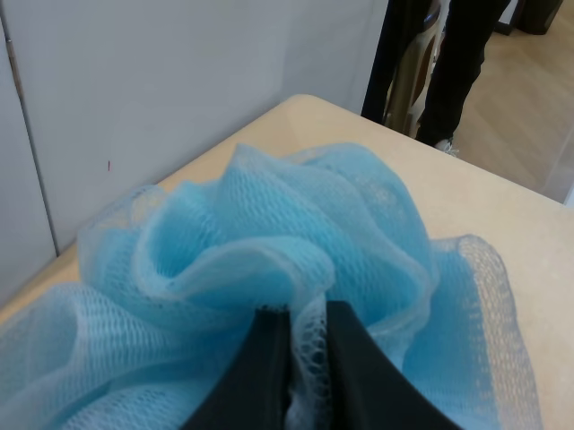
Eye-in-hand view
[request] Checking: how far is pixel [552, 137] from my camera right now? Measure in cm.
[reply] 225.5 centimeters
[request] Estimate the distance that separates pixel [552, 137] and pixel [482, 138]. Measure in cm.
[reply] 30.6 centimeters
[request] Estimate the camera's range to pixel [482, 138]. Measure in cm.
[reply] 219.6 centimeters
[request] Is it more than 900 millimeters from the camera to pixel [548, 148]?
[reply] yes
